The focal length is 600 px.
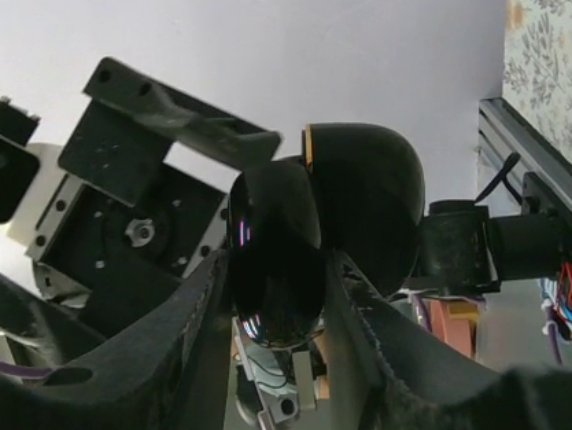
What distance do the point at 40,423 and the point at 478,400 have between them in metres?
0.030

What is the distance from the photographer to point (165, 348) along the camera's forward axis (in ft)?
0.278

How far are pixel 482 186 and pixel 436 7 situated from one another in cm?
26.7

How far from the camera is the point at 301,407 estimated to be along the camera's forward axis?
1.040m

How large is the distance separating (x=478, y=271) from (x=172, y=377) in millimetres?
500

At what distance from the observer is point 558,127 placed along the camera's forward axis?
56.2 cm

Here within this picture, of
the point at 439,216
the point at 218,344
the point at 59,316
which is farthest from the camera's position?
the point at 439,216

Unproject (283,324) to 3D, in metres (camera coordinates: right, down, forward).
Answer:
(-0.001, 0.024, 0.130)

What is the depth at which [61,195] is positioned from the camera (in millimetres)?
296

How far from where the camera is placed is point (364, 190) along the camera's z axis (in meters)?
0.142

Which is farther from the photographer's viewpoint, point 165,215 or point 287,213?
point 165,215

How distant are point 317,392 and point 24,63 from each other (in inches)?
27.60

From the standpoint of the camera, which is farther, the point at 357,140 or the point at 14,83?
the point at 14,83

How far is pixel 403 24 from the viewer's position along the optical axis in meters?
0.777

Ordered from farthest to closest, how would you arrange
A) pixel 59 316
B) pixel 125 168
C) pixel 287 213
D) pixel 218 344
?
pixel 125 168, pixel 59 316, pixel 287 213, pixel 218 344

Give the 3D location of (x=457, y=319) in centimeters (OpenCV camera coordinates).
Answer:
(28.0, 16.9, 97.8)

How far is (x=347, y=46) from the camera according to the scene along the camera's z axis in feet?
2.603

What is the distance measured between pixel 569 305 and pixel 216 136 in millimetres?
466

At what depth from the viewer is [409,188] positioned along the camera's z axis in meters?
0.145

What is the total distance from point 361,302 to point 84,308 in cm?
20.5

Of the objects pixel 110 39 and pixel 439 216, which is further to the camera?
pixel 110 39

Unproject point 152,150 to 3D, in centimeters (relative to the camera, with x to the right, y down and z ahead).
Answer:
(-6.5, -3.2, 28.7)

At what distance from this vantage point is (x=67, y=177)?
298 millimetres
